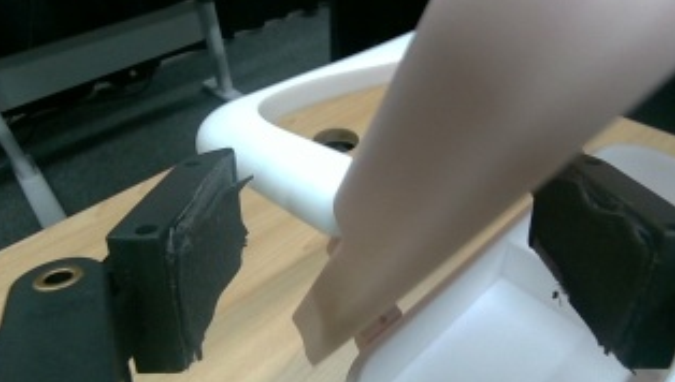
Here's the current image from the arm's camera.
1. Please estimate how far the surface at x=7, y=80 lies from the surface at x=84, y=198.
about 40.5 centimeters
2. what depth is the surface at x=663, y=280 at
about 7.0 centimeters
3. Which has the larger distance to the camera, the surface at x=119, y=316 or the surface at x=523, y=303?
the surface at x=523, y=303
